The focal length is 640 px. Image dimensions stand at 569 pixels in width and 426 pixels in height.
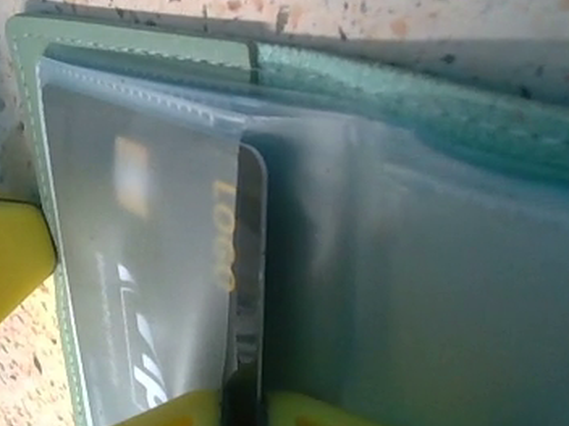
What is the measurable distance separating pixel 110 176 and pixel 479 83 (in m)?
0.064

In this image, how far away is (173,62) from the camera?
9.0cm

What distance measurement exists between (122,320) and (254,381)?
41 millimetres

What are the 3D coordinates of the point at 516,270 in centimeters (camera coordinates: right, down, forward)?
(2.3, 0.6, 6.5)

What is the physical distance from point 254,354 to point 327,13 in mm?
45

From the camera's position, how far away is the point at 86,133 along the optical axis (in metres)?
0.106

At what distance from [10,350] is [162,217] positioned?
0.340 ft

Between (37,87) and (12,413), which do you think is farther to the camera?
(12,413)

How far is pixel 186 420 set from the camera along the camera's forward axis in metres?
0.080

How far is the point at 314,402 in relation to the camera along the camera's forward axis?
85 millimetres

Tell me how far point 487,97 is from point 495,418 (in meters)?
0.035

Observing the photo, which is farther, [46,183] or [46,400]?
[46,400]

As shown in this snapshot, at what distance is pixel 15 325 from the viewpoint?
0.166 metres

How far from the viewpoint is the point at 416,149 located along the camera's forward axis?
0.226ft

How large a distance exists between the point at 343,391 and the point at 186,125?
0.137ft

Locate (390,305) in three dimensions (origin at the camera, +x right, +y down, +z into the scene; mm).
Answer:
(12, 11, 76)

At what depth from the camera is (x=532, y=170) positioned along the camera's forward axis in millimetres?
64

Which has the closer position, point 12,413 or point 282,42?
point 282,42

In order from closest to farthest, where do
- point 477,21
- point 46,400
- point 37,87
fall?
point 477,21 → point 37,87 → point 46,400

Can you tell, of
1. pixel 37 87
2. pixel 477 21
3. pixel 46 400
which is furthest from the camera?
pixel 46 400

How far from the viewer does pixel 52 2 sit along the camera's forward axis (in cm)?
10.5

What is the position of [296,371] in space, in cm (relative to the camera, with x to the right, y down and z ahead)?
(0.2, 2.2, 8.9)

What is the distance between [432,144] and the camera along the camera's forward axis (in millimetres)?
68
